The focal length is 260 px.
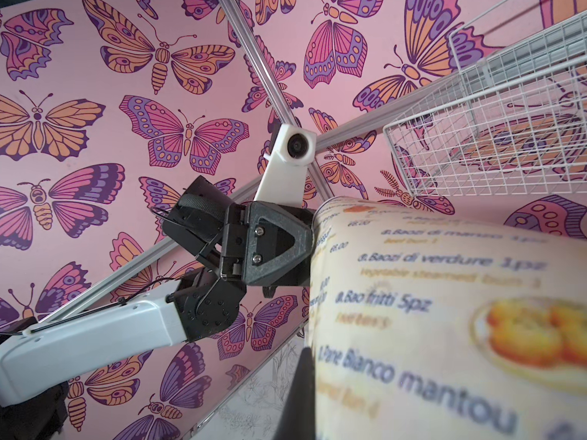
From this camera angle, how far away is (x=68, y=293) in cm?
62.5

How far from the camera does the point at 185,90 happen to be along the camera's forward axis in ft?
2.247

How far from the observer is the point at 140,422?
69.5 centimetres

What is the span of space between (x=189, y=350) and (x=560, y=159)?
33.26 inches

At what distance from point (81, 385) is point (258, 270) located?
0.699 metres

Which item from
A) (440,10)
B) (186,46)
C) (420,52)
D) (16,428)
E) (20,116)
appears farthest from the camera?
(186,46)

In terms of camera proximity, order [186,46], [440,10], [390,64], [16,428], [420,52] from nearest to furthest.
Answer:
[16,428] → [440,10] → [420,52] → [390,64] → [186,46]

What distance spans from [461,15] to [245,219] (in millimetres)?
357

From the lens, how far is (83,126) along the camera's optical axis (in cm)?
61.6

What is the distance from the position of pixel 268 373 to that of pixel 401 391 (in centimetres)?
70.4

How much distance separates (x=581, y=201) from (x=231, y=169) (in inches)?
27.69

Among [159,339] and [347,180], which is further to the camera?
[347,180]

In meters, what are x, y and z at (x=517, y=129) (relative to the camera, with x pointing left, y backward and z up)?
(-0.301, -0.321, 0.113)

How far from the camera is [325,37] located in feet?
1.663

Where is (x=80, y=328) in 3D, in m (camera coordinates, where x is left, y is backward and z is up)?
(0.227, -0.300, -0.108)

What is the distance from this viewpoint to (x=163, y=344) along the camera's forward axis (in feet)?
1.030

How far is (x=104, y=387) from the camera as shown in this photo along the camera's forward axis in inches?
25.85

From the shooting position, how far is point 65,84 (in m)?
0.602

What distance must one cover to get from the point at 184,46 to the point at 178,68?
5.8 centimetres

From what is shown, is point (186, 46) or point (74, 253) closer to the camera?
point (74, 253)

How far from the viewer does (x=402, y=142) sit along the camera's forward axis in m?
0.493

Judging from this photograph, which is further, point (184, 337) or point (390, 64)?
point (390, 64)

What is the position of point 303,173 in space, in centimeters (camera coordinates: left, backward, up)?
(-1.1, -25.1, 4.2)
